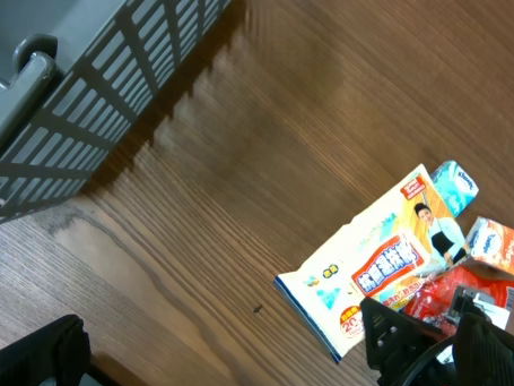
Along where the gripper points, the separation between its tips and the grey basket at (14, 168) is 0.13 m.
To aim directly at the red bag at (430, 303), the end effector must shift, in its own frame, down.
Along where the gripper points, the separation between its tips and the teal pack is 0.34 m.
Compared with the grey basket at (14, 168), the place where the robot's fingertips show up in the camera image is lower.
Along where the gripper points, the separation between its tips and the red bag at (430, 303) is 0.27 m.
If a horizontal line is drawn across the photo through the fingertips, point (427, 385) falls below it.
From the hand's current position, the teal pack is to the right.
